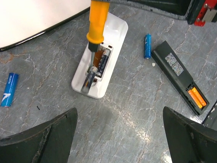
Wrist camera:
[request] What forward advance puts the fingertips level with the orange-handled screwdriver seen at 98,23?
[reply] Approximately 2.6 inches.
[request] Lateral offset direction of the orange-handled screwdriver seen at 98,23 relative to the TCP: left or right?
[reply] Looks like left.
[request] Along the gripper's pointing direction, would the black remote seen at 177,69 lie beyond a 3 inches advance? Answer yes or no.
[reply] Yes.
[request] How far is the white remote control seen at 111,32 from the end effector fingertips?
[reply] 5.4 inches.
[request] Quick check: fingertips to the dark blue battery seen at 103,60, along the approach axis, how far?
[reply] I'd say 3.6 inches.
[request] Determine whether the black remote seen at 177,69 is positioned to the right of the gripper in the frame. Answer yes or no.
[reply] Yes.
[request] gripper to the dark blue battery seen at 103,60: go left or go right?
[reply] I'm going with left.
